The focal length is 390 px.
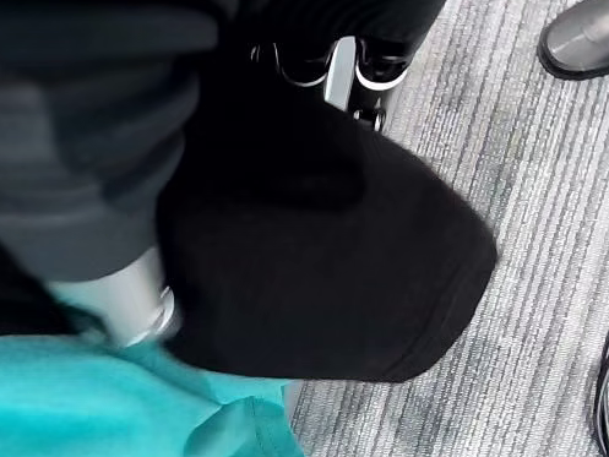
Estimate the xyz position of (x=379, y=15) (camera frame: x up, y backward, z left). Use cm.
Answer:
(4.4, -8.5, -1.5)

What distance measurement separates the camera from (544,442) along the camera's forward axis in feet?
1.054

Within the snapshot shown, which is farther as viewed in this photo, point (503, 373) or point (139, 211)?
point (503, 373)

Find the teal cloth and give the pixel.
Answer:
(77, 436)

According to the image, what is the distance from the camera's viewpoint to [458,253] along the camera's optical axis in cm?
12.2

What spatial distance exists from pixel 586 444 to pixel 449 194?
31.6 cm

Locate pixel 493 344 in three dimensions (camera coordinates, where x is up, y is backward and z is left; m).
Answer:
(-0.099, -0.340, -0.157)

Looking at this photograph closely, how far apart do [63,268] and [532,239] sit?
0.359m

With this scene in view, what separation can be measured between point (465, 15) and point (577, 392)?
13.07 inches

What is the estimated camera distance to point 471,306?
0.129m

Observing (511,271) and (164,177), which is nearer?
(164,177)

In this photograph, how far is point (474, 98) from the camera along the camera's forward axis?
0.369 metres

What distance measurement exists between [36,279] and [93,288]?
0.98 inches

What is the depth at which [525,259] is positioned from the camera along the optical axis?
0.343m

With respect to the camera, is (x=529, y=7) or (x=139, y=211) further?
(x=529, y=7)

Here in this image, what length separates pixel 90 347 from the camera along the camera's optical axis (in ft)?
0.319

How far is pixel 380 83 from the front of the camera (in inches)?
5.26

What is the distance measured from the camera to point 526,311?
337 millimetres
